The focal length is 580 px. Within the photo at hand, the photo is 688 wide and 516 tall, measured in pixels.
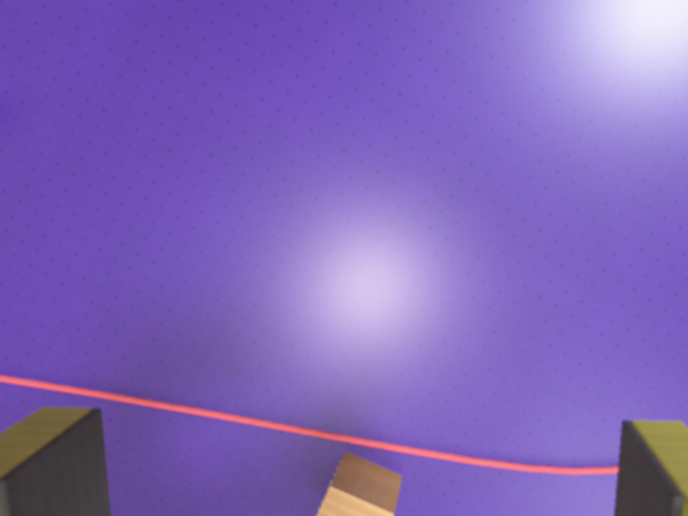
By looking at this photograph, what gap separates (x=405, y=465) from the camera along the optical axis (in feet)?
0.95

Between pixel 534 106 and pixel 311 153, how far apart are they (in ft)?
0.33

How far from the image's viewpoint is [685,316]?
0.25 meters

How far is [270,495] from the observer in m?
0.31

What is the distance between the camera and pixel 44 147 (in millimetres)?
296

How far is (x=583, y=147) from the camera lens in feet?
0.80

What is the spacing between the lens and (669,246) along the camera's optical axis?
242 millimetres

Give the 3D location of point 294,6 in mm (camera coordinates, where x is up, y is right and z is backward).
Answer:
(108, -20, -258)

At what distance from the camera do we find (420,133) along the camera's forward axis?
0.843 ft

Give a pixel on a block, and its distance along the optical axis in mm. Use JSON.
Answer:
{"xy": [355, 510], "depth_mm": 264}

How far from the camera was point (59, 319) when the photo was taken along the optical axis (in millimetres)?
312

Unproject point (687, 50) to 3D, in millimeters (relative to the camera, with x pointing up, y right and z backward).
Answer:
(87, 144, -226)
